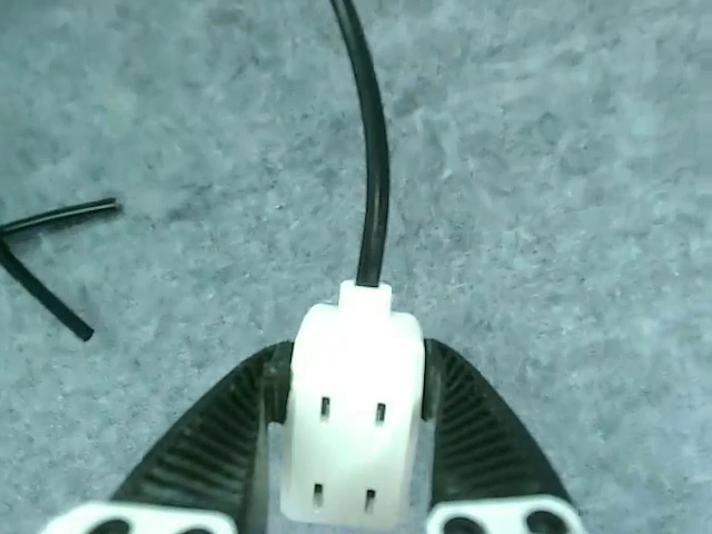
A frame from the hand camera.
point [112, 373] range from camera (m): 0.181
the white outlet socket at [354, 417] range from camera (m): 0.111
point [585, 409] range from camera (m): 0.176
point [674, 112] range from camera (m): 0.140
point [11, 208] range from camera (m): 0.161
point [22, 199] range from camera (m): 0.159
